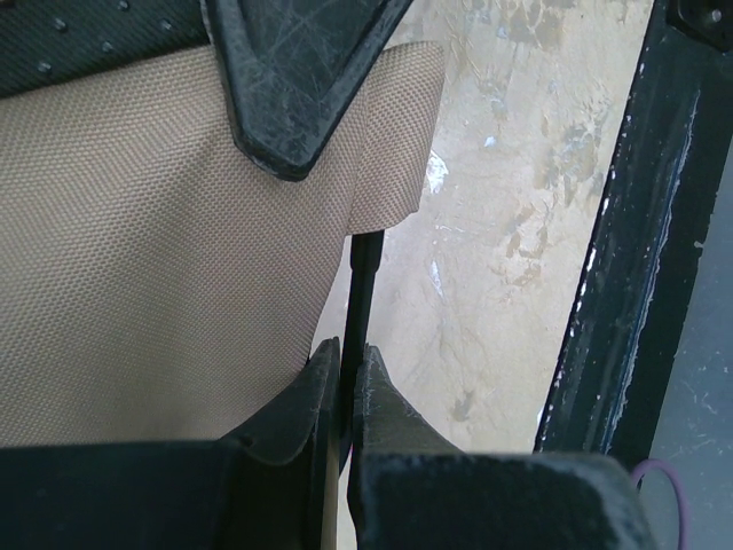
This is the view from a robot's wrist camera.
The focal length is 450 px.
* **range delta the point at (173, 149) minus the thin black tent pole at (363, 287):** -2.8cm.
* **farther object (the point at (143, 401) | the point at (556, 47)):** The point at (556, 47).
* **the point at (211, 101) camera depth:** 8.2cm.
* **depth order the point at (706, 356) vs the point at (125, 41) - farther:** The point at (706, 356).
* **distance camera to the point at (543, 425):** 33.3cm.
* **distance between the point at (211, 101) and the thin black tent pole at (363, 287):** 5.3cm.
